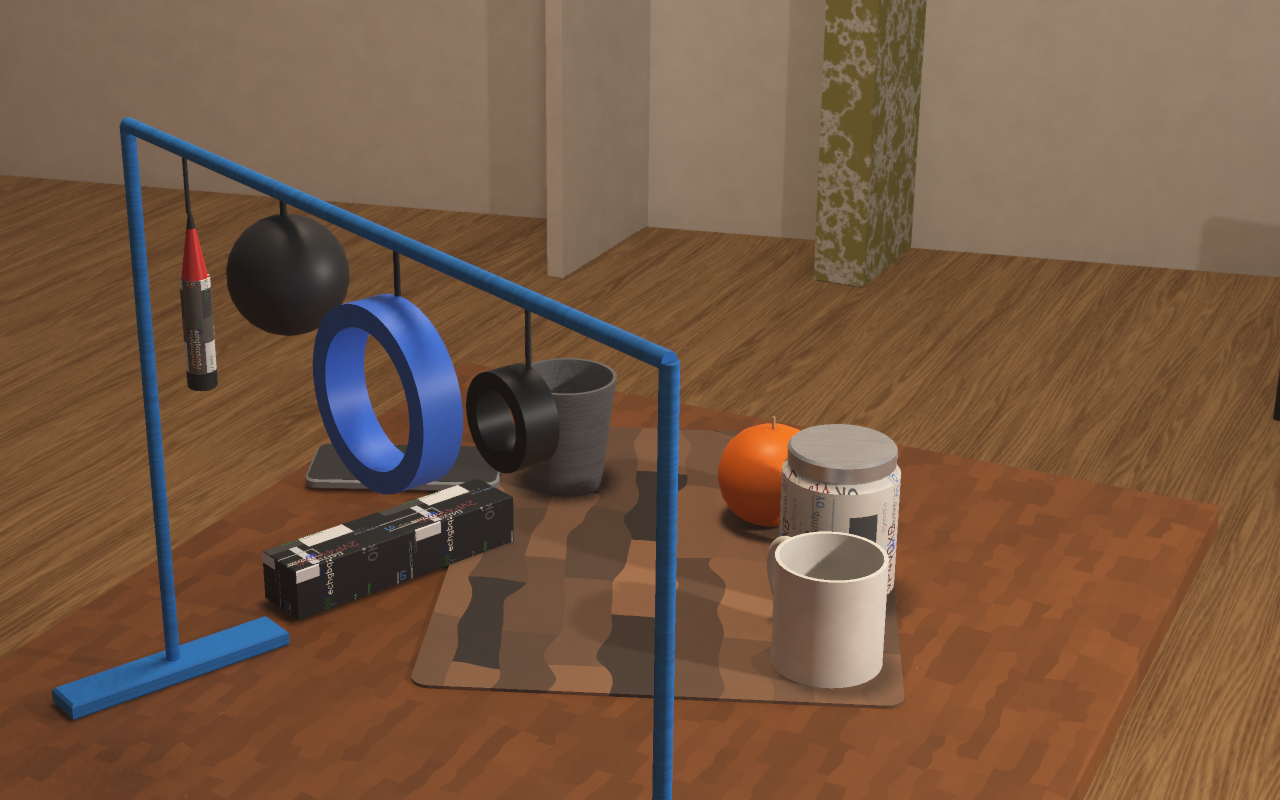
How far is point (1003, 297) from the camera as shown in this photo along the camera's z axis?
13.909ft

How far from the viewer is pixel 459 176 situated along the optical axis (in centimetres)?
472.0

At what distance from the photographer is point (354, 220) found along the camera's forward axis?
105.5cm

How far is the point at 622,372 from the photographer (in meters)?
3.829

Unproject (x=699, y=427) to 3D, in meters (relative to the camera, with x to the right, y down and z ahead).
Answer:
(0.051, 0.024, 1.783)

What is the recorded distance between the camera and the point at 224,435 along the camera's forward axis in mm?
3538

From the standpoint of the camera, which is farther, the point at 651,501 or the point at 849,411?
the point at 849,411

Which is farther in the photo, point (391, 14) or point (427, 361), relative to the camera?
point (391, 14)

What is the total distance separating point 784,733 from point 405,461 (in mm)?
401

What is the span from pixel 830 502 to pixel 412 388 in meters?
0.495

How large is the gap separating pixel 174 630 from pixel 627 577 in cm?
33.5

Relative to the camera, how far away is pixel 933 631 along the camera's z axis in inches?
57.04

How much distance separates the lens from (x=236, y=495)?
10.872 ft

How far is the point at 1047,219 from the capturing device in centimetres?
444.6

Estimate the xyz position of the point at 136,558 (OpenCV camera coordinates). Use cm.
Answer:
(-75.8, 23.9, 310.3)

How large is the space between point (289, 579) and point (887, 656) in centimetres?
41.9

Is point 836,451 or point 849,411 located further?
point 849,411
